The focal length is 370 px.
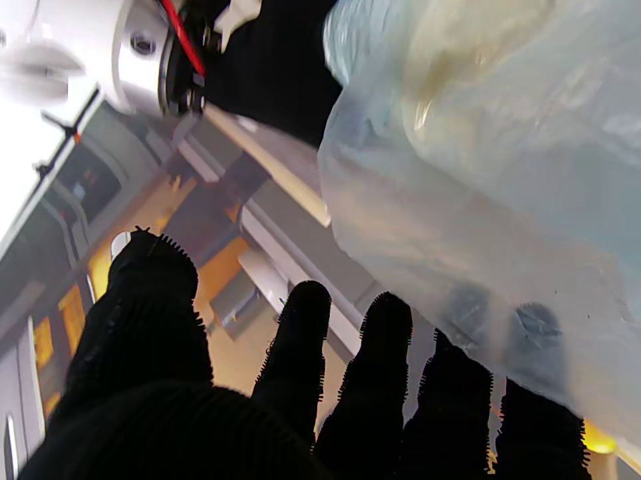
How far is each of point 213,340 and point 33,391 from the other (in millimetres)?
560

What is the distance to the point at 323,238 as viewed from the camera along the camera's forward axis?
59.0cm

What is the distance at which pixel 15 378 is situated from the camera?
0.926m

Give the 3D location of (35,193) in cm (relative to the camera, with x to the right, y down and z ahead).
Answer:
(-86.0, -14.1, 118.3)

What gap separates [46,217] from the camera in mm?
1158

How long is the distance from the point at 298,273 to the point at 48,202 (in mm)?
1002

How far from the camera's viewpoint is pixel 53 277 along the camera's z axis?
1.003 m

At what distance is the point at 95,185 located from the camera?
41.97 inches

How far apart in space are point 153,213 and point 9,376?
0.560 metres

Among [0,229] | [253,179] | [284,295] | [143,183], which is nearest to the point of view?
[284,295]

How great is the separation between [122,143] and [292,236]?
71.7cm

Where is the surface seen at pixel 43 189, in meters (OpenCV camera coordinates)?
(-0.840, -0.154, 1.191)

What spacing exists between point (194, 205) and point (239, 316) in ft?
0.988

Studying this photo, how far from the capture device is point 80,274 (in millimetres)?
939

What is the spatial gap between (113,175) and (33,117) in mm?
256

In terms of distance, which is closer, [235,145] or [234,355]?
[234,355]

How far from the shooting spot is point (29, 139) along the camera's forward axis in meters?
1.070

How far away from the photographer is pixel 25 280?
3.576 ft

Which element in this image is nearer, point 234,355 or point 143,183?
point 234,355

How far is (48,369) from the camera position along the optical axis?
33.84 inches

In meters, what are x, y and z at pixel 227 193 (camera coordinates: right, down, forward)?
(-0.184, -0.093, 0.756)

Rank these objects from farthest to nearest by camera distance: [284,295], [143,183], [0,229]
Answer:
1. [0,229]
2. [143,183]
3. [284,295]
